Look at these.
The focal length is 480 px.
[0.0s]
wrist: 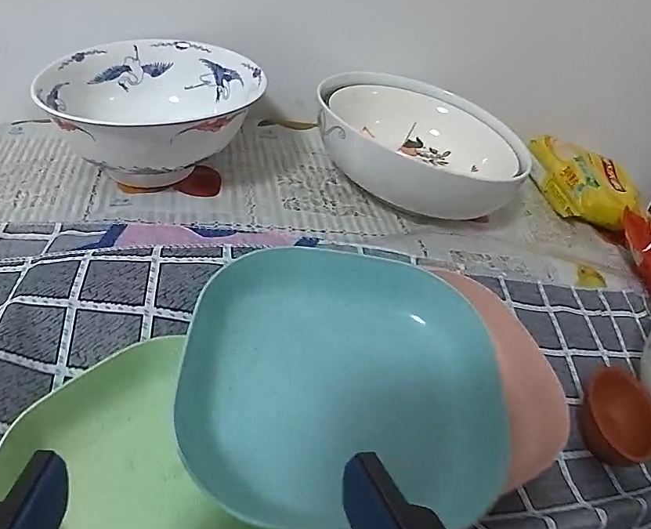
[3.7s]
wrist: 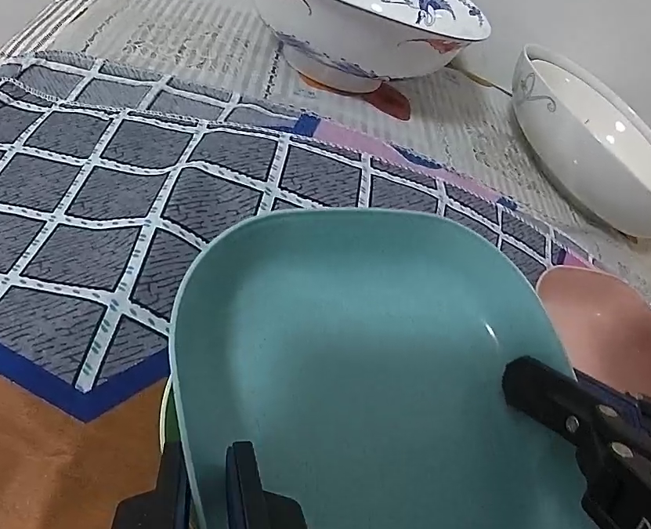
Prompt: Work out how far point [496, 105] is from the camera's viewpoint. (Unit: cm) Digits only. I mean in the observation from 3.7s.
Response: 41

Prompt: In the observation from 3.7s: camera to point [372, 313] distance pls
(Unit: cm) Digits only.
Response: 17

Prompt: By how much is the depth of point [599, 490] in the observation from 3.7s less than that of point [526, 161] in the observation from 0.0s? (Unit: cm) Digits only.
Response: 28

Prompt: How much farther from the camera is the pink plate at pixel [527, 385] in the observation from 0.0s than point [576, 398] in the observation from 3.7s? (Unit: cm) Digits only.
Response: 13

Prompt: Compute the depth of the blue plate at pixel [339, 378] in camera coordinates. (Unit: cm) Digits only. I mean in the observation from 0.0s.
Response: 23

